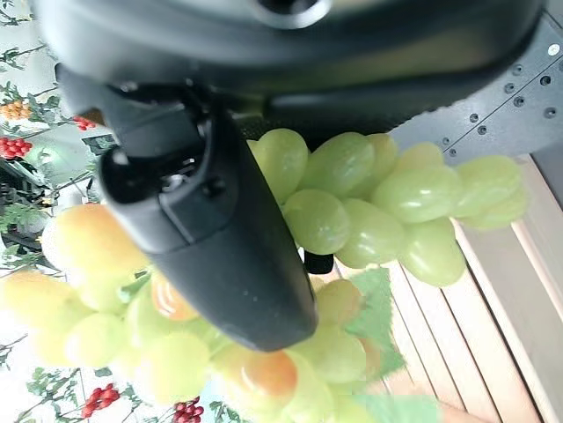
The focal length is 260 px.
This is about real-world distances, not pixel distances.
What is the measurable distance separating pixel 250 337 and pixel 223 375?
2.3 cm

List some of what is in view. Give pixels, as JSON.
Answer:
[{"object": "grapes", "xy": [369, 206]}]

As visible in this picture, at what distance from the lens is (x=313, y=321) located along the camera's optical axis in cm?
9.3

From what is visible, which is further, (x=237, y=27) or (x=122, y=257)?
(x=122, y=257)

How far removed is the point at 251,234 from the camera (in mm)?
65

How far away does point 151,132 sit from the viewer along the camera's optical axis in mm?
55

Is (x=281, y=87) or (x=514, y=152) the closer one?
(x=281, y=87)

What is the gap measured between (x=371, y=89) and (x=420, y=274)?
77mm

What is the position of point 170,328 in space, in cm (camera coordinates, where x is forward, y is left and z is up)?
(9.7, 3.9, -3.9)

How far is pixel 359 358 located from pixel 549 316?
324 mm

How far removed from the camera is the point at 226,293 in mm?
68

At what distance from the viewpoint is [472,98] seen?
0.313 meters

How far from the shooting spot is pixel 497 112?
29.2 cm

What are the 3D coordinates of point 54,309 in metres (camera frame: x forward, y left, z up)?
(0.095, 0.079, -0.031)

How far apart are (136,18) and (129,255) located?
65 mm

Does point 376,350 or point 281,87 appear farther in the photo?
point 376,350

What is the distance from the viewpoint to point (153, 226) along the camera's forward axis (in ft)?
0.179

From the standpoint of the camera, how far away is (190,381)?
89 millimetres
